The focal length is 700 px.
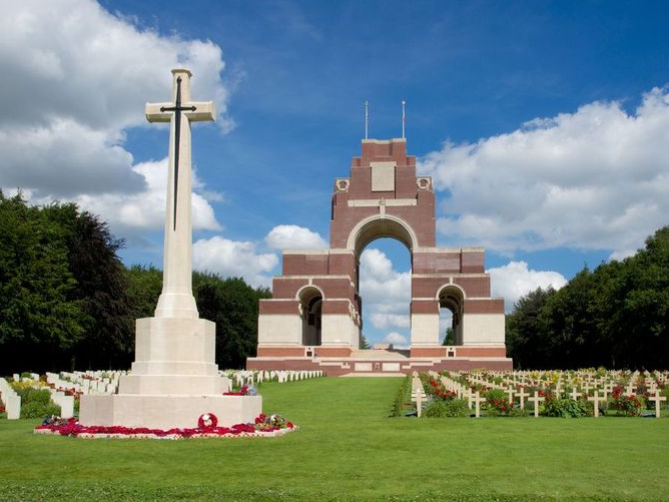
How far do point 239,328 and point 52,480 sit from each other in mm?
59311

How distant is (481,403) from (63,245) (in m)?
30.0

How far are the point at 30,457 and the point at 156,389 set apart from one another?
10.9 ft

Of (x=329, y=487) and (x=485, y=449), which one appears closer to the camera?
(x=329, y=487)

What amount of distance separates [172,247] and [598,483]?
8.77 metres

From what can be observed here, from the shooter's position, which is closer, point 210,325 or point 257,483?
point 257,483

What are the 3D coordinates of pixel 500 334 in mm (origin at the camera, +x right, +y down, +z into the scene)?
(12490, 6264, 52665)

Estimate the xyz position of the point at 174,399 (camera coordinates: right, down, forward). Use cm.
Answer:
(-276, 256, 1221)

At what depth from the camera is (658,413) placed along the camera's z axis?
1587 cm

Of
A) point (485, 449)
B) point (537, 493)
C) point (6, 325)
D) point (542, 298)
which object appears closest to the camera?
point (537, 493)

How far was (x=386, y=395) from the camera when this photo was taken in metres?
23.5

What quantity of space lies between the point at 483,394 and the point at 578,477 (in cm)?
1042

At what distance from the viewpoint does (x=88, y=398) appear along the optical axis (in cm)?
1258

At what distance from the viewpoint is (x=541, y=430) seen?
1262 centimetres

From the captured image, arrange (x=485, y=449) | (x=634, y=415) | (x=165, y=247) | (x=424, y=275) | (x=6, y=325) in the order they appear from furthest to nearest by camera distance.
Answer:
(x=424, y=275) → (x=6, y=325) → (x=634, y=415) → (x=165, y=247) → (x=485, y=449)

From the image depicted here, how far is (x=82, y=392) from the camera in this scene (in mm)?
19854

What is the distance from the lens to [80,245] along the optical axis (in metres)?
42.5

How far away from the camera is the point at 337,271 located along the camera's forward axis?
5592 cm

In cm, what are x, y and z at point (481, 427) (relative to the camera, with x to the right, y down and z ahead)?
(277, 333, 1321)

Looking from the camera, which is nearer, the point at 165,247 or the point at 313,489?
the point at 313,489

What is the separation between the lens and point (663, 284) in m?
42.5

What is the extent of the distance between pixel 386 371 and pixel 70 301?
21.8 meters

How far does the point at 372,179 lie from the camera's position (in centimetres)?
5897
